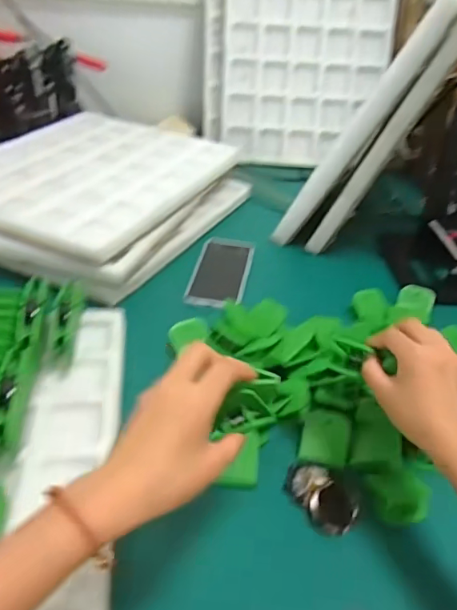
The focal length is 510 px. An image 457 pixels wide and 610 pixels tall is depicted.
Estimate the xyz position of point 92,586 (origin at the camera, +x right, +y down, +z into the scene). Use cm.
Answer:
(-10.3, 21.4, 38.2)

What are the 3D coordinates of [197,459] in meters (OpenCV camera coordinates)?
(-0.020, 0.098, 0.318)

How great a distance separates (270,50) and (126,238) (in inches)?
24.20

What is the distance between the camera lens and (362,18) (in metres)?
1.05

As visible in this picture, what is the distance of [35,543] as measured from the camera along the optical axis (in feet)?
0.86

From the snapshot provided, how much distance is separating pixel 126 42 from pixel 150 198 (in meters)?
0.74

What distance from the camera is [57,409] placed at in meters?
0.53

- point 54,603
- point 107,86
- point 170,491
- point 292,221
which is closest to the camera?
point 170,491

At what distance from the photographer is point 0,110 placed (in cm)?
101.6

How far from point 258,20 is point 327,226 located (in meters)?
0.53

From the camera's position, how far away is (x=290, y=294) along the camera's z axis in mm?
828

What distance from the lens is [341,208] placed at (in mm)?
791

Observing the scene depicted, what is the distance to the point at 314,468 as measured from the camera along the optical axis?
0.50 metres

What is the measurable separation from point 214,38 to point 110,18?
14.34 inches

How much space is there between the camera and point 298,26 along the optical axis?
1067 millimetres

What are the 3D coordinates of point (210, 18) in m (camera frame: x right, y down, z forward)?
(-0.038, -0.600, 1.082)

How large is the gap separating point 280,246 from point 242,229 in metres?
0.08

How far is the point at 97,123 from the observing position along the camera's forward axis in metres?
1.01

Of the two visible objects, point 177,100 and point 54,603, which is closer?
point 54,603

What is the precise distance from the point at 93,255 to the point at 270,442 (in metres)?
0.33

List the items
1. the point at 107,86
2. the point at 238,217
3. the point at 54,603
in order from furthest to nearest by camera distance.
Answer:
the point at 107,86
the point at 238,217
the point at 54,603

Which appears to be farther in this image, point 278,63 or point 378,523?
point 278,63

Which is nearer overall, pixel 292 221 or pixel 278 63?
pixel 292 221
